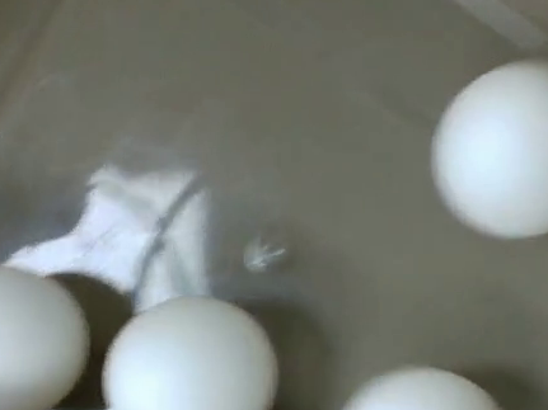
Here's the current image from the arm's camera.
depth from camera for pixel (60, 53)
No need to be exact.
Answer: Maybe 33 cm.
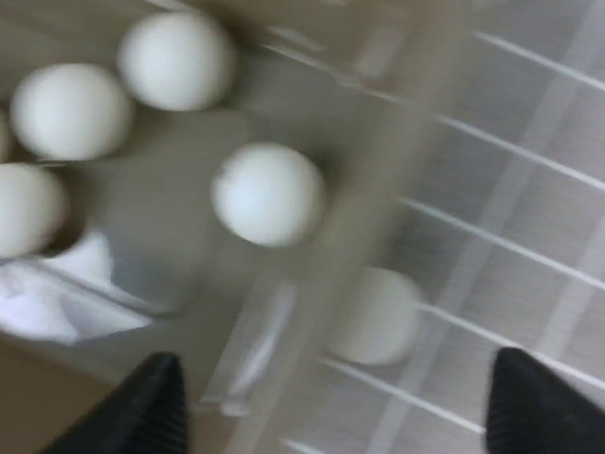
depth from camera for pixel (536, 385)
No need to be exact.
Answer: Maybe 10 cm.
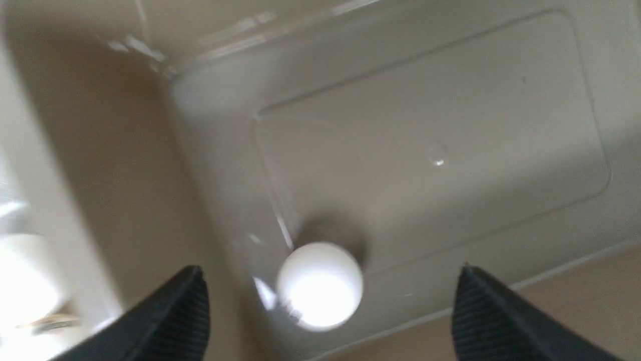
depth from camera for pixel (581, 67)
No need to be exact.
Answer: Maybe 24 cm.
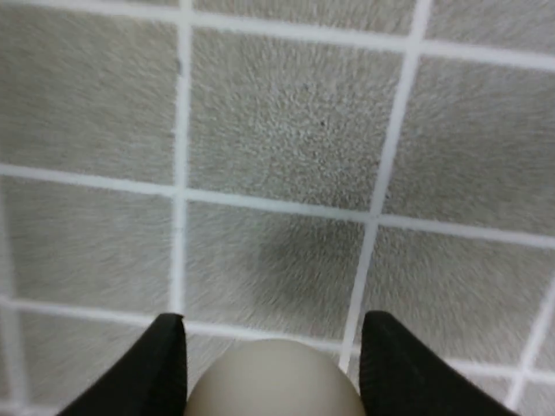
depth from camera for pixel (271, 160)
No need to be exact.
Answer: Maybe 12 cm.
